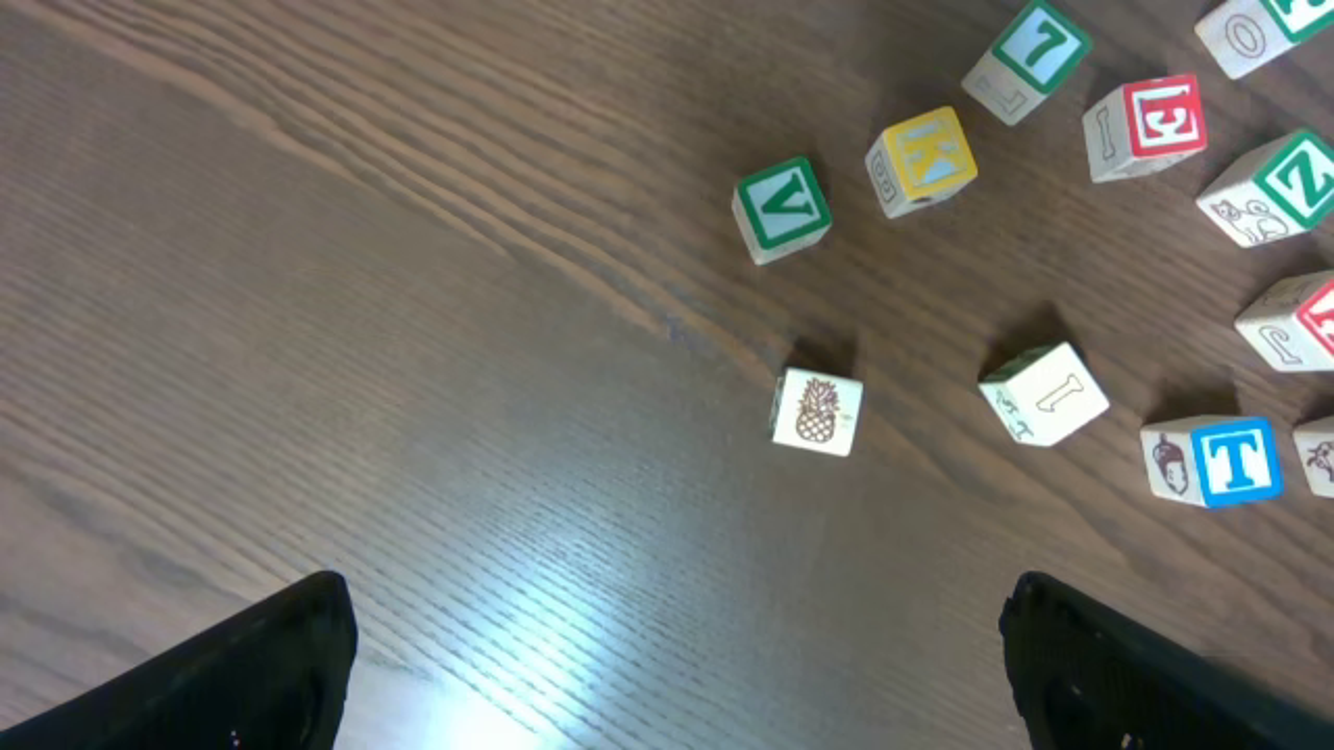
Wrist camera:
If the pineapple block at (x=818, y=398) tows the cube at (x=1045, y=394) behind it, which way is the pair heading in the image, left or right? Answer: left
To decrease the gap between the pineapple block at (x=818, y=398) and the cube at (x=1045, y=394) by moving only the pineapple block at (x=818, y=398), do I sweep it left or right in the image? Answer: right
